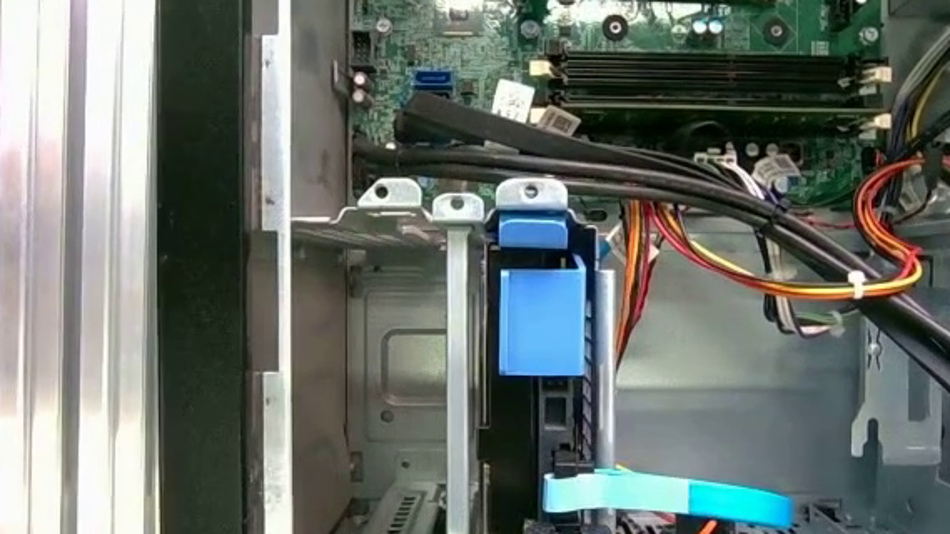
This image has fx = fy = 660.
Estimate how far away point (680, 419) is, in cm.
32.2
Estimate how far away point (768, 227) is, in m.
0.245
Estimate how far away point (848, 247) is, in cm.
31.2
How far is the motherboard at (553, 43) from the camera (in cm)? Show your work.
Real size ≈ 24.5 cm
Opposite edges: (351, 43), (882, 43)
Apparent size = 882 - 351 = 531 px
Distance from the camera = focal length * real size / apparent size = 660 * 24.5 / 531 = 30.5 cm
